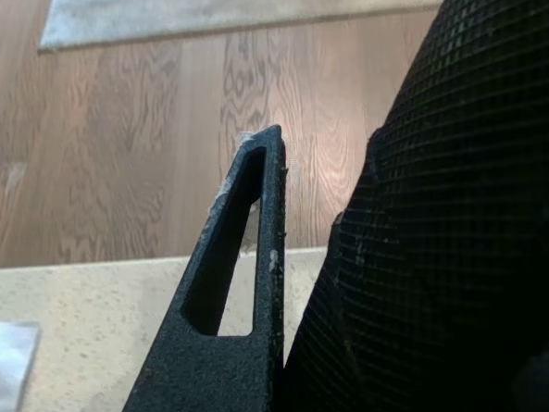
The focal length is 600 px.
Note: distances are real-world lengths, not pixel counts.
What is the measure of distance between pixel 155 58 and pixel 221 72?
0.724 feet

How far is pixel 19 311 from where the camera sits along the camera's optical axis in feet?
1.487

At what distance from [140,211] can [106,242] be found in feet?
0.366

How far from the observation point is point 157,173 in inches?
61.93

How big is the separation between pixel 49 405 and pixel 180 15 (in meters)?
1.619

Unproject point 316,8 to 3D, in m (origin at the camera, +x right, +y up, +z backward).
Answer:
(0.126, 0.601, -1.778)

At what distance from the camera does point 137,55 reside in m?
1.792

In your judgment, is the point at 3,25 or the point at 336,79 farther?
the point at 3,25

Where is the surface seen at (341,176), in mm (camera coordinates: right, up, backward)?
(166, 76, -1481)

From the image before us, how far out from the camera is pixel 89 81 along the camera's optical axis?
5.805ft

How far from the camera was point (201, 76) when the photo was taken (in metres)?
1.714

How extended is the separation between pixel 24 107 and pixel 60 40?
268 millimetres

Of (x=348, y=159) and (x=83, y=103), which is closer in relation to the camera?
(x=348, y=159)

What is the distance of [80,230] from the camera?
1.526 metres

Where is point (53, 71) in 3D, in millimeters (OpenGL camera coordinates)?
(-670, 409, -1808)

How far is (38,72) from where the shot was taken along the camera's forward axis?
181.7cm

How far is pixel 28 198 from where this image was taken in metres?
1.597

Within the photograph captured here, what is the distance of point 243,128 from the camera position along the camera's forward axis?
1531 millimetres

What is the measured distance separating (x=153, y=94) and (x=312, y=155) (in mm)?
514

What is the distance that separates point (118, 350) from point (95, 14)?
171.4cm
